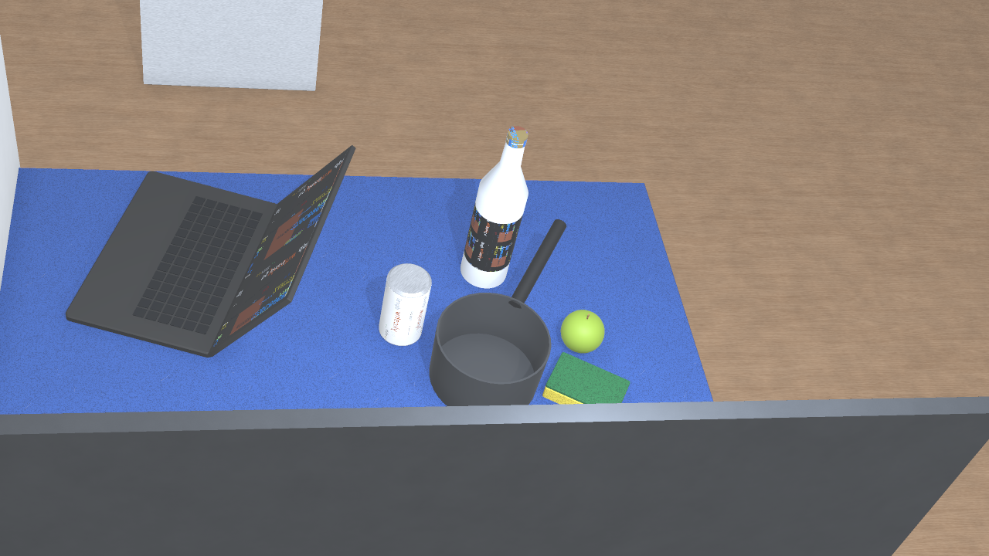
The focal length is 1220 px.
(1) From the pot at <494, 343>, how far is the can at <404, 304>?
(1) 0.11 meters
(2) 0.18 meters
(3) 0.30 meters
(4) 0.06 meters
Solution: 2
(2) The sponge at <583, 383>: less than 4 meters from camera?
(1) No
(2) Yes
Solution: 2
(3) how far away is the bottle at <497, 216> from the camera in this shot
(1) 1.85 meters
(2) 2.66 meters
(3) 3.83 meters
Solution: 1
